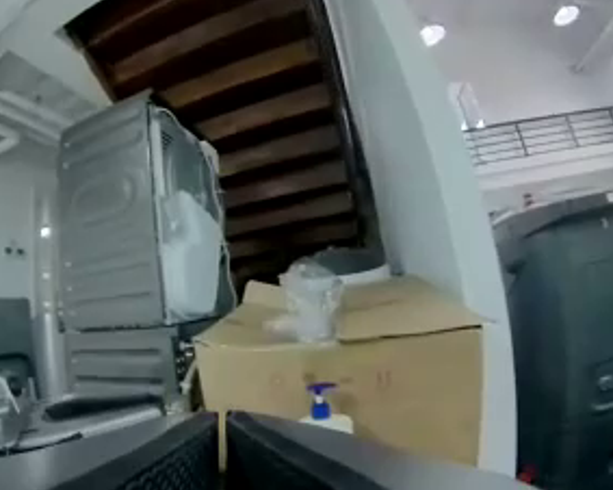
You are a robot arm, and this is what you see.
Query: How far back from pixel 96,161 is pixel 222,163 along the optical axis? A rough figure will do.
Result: Roughly 106 cm
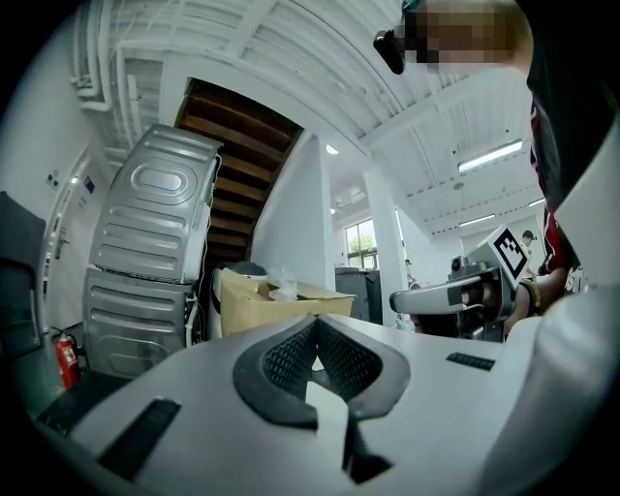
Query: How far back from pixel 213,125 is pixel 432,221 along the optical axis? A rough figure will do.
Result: Roughly 274 cm
